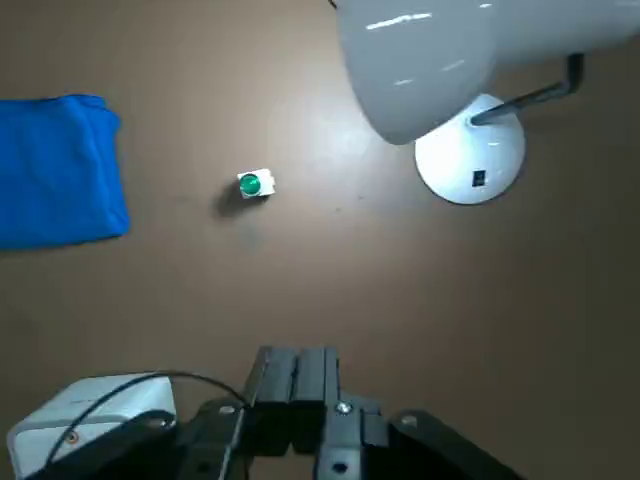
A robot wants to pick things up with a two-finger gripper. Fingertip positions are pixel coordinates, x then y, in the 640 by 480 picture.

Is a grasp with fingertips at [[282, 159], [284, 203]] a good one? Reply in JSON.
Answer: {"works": false, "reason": "misses"}

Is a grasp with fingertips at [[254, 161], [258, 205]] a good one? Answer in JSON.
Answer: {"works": true}

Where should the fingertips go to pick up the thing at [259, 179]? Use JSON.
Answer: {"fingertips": [[236, 187], [277, 180]]}

